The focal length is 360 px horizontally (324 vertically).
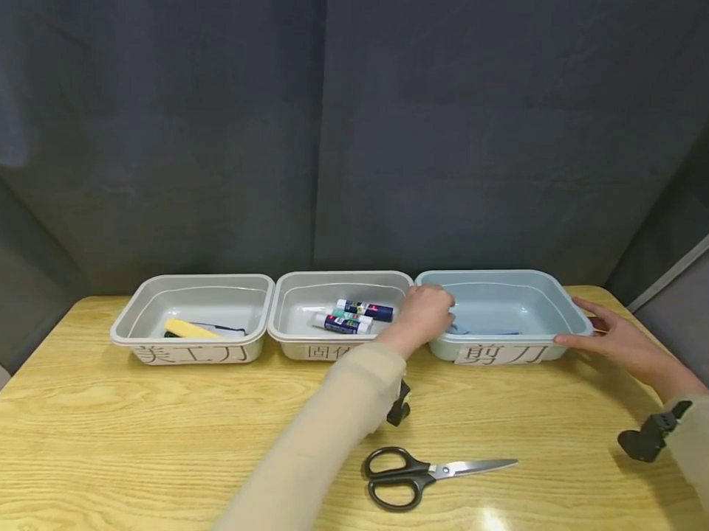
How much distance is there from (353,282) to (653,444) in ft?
1.369

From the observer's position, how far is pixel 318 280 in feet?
2.042

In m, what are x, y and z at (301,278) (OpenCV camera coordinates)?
(-0.091, 0.025, 0.609)

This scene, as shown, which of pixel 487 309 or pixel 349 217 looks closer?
pixel 349 217

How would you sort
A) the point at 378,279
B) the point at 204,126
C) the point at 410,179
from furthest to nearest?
the point at 378,279, the point at 410,179, the point at 204,126

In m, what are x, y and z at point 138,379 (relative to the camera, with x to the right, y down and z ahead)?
(-0.323, 0.191, 0.521)

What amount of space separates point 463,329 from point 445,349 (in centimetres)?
8.8

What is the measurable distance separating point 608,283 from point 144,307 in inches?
31.85

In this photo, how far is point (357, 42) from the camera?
37.2 cm

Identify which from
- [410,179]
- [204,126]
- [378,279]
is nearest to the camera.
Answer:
[204,126]

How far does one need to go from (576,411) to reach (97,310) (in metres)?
0.786

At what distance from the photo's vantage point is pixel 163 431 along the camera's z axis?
0.452 meters

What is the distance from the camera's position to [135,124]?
1.315 ft

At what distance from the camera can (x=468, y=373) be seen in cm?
53.2

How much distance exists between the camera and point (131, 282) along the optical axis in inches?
25.17

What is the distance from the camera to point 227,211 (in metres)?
0.528

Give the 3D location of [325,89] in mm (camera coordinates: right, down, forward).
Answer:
(-33, -218, 402)

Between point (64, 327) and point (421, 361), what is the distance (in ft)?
2.011

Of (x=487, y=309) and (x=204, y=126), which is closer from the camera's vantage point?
(x=204, y=126)

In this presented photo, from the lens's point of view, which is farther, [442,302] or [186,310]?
[186,310]

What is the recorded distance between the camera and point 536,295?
2.082 ft

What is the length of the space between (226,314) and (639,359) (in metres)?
0.575

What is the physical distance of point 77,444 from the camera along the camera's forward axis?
437mm
